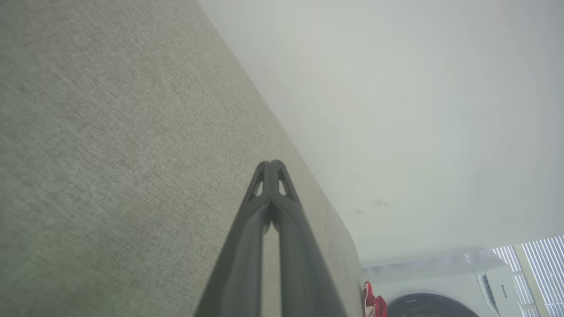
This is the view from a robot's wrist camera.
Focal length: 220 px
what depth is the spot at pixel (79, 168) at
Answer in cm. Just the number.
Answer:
12.2
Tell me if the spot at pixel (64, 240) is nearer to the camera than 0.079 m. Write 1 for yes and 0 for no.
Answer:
0
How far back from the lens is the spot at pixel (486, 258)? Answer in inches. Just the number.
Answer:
39.3
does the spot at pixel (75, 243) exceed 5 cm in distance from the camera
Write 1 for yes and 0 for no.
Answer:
1
